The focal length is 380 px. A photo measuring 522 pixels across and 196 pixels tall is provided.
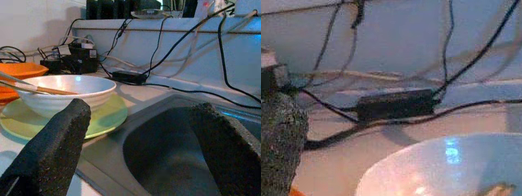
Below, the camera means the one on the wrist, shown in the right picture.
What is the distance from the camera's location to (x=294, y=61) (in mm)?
707

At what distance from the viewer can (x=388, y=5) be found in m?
0.626

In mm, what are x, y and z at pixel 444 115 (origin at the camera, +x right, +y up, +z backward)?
(84, -28, -603)

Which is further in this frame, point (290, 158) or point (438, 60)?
point (438, 60)

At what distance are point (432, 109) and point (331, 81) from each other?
20.1cm

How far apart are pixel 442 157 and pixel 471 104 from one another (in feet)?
0.967

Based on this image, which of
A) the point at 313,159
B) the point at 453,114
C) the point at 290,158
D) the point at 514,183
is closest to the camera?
the point at 290,158

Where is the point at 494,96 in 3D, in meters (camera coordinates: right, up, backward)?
(0.169, 0.003, -0.620)

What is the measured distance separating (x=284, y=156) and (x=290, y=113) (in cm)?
1.3

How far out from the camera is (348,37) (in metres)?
0.662

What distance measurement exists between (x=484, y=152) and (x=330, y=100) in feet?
1.400

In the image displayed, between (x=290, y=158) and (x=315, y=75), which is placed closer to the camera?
(x=290, y=158)

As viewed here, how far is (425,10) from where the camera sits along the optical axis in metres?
0.612

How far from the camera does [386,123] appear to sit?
1.951ft

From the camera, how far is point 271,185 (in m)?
0.078

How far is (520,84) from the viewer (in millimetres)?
610

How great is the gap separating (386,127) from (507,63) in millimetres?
226

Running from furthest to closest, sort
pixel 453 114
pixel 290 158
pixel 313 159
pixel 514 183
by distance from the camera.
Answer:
1. pixel 453 114
2. pixel 313 159
3. pixel 514 183
4. pixel 290 158

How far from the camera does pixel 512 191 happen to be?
0.285 metres

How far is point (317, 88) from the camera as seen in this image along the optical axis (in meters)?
0.700

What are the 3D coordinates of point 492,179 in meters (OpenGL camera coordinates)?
(0.083, -0.066, -0.306)

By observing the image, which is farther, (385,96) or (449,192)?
(385,96)
